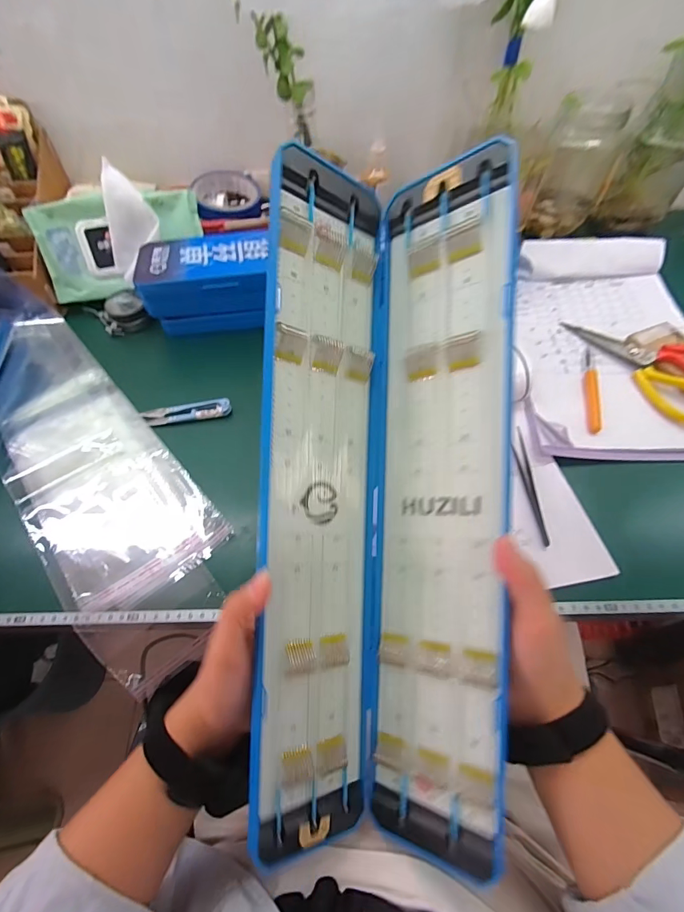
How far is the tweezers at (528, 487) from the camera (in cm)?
38.4
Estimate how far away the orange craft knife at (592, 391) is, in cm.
43.5
